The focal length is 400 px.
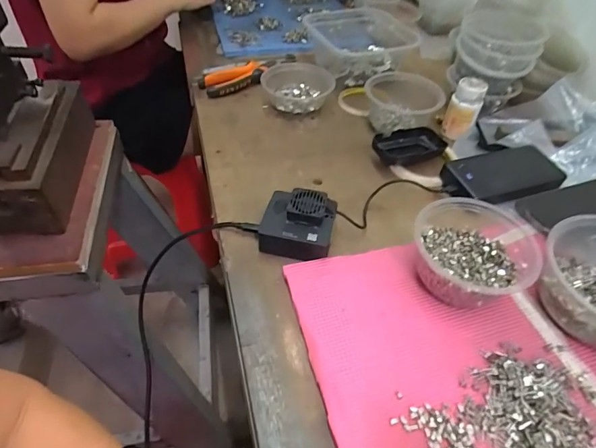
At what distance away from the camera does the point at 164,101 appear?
86.8cm

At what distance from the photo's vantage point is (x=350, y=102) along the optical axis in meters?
0.69

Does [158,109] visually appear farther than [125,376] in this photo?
Yes

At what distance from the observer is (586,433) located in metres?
0.32

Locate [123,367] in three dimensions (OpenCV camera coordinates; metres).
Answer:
(-0.275, 0.226, 0.631)

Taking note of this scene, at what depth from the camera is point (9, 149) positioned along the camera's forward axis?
45.0 centimetres

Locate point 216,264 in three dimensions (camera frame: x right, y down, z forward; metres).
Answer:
(-0.249, 0.123, 1.222)

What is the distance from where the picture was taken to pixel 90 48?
693 mm

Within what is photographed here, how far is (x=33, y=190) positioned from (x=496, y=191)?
54.4 centimetres

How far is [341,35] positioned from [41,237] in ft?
2.09

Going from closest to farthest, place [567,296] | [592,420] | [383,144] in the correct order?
[592,420] < [567,296] < [383,144]

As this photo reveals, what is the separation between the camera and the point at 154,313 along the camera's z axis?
1.11 meters

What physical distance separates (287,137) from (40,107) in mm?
330

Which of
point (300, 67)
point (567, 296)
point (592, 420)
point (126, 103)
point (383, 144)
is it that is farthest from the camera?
point (126, 103)

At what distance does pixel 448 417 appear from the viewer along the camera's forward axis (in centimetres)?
32.5

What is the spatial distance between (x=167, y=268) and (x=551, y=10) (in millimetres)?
944

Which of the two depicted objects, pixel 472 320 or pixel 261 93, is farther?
pixel 261 93

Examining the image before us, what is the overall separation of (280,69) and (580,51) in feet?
1.49

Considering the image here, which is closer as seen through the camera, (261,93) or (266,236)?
(266,236)

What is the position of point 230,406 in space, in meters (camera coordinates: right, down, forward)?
(-0.171, 0.466, 1.019)

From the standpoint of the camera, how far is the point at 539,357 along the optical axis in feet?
1.20

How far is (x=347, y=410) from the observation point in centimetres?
32.9

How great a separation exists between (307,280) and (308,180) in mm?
171
